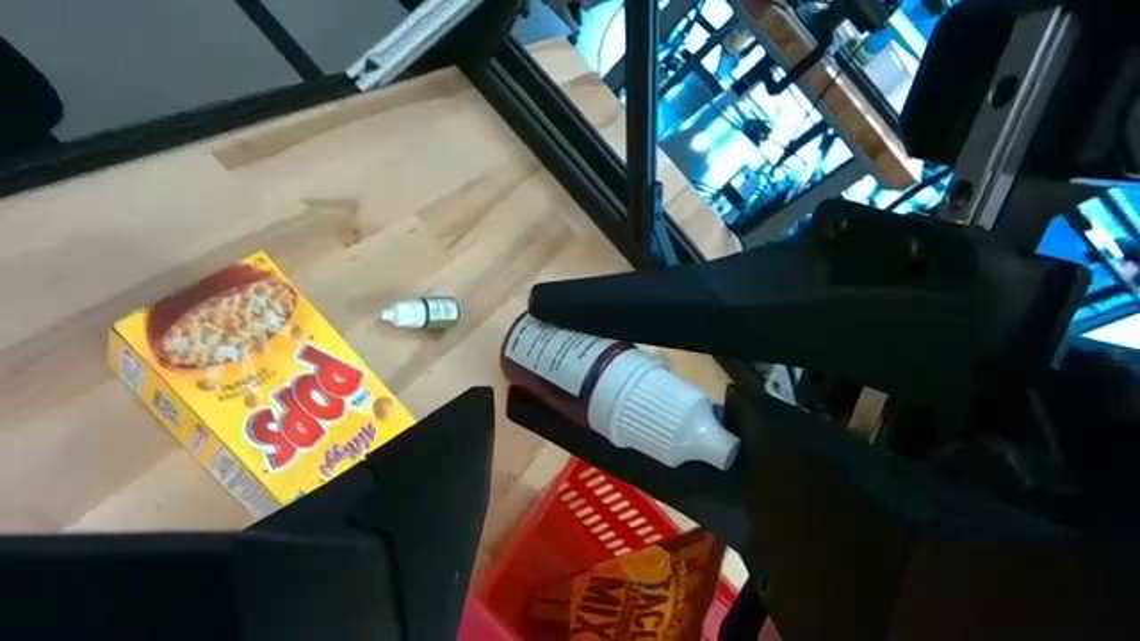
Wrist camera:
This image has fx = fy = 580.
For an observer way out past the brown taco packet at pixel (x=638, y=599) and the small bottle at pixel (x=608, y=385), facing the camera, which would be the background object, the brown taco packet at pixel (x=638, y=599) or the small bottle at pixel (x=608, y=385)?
The small bottle.
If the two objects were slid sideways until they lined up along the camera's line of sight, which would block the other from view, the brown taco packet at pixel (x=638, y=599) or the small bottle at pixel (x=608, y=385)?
The small bottle.
